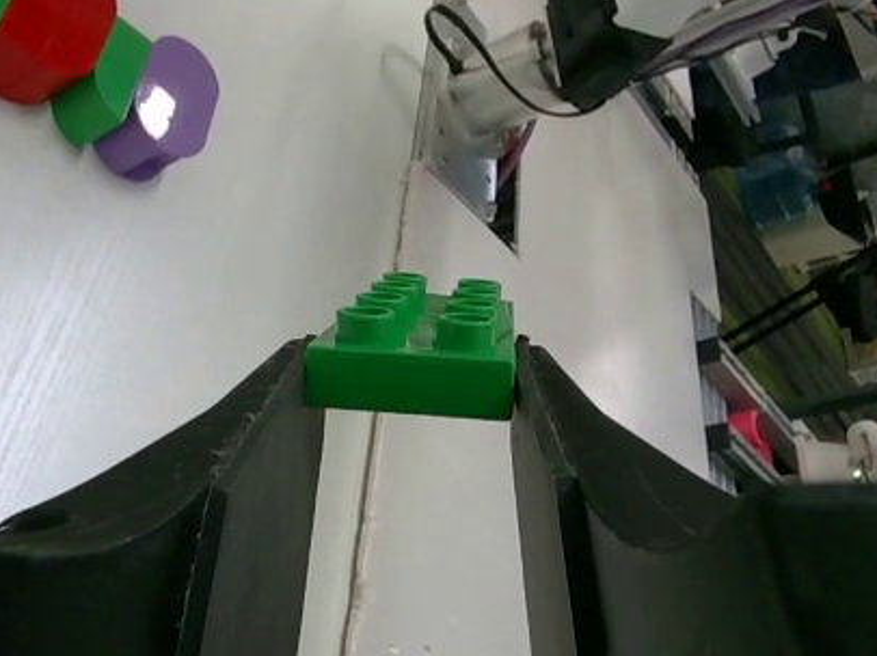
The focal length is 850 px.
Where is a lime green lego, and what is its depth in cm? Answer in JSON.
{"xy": [409, 350], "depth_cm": 12.6}
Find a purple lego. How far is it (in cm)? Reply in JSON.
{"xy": [165, 130], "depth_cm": 36.2}
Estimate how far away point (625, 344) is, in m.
0.793
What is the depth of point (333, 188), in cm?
49.9
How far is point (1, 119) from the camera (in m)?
0.333
